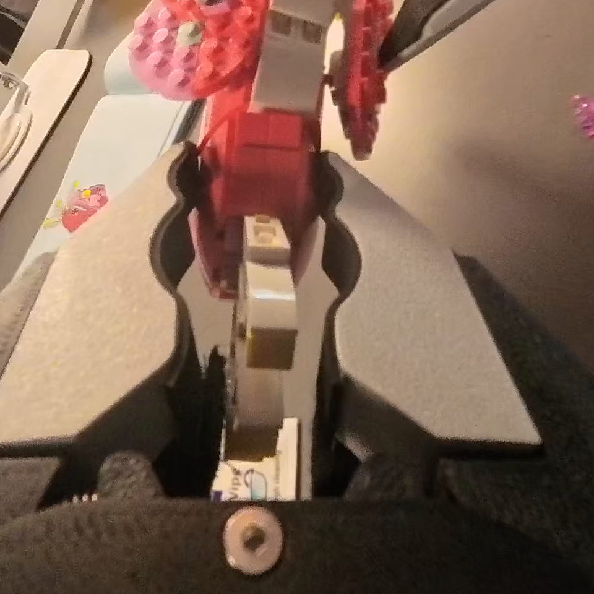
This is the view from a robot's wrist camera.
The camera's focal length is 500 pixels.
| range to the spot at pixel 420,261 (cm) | 9.5 |
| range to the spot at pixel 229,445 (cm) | 9.5 |
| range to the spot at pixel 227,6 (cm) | 11.3 |
